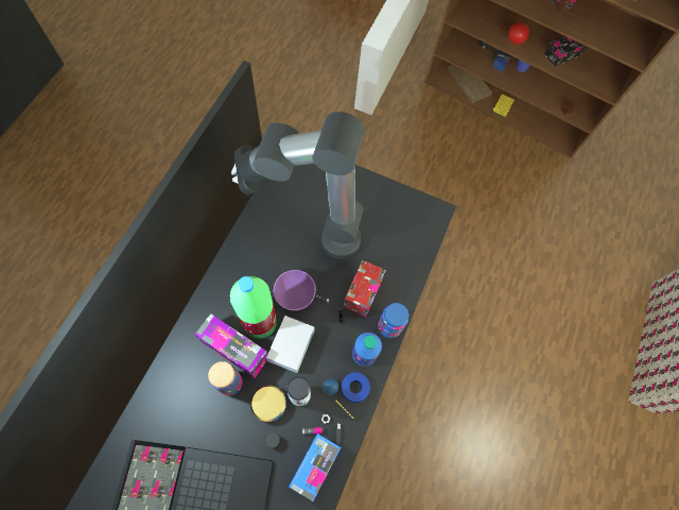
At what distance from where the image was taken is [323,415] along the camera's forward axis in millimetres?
1222

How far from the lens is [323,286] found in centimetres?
136.1

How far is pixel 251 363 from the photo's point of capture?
118.4 cm

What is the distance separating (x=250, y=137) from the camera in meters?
1.54

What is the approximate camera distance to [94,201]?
85.33 inches

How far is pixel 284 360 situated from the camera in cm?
122.9

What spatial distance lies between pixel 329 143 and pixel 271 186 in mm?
560

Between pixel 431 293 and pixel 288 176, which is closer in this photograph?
pixel 288 176

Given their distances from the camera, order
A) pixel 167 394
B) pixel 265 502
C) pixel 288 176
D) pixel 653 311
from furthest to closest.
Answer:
pixel 653 311, pixel 167 394, pixel 265 502, pixel 288 176

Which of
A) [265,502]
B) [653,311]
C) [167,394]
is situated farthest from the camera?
[653,311]

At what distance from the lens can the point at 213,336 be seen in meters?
1.20

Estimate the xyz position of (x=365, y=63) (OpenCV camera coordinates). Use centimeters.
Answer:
(11.1, -82.1, 213.3)

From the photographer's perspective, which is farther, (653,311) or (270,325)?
(653,311)

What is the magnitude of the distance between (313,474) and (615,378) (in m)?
1.45

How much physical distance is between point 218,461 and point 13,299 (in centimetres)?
133.9

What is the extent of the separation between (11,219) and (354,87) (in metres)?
1.66

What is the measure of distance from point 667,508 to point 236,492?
5.344 ft

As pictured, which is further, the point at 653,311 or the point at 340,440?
the point at 653,311

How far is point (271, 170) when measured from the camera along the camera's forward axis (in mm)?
1057

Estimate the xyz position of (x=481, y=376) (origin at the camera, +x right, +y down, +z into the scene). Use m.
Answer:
(0.559, 0.479, 1.963)

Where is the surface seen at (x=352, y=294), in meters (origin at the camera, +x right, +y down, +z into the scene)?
(0.034, 0.102, 1.277)

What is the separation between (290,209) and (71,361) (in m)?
0.68

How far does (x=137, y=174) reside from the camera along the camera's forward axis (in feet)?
7.31
